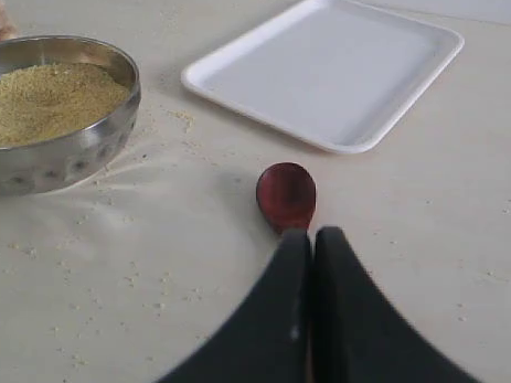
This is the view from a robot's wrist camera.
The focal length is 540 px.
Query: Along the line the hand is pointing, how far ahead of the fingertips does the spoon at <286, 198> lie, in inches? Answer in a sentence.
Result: In the gripper's forward direction, the gap from the tips to the spoon at <286, 198> measures 9.0 in.
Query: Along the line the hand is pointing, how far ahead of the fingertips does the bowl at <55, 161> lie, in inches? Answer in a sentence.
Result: In the gripper's forward direction, the gap from the tips to the bowl at <55, 161> measures 7.8 in.
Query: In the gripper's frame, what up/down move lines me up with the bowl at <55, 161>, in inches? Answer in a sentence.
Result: The up/down offset of the bowl at <55, 161> from the tool axis, in the end effector's frame, is 2.6 in down.
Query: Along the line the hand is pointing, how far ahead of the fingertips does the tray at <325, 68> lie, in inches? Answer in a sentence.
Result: In the gripper's forward direction, the gap from the tips to the tray at <325, 68> measures 16.6 in.
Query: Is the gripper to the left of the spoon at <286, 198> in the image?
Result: nope
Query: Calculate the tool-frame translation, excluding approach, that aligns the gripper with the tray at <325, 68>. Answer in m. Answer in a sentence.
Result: To center the tray at <325, 68> on the tool axis, the gripper moves 0.013 m right and 0.067 m down.
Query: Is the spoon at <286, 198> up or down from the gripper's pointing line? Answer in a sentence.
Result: In the gripper frame, pointing straight at the spoon at <286, 198> requires the gripper to move down.
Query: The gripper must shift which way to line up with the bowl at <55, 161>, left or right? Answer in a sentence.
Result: The side of the gripper that the bowl at <55, 161> is on is the left.
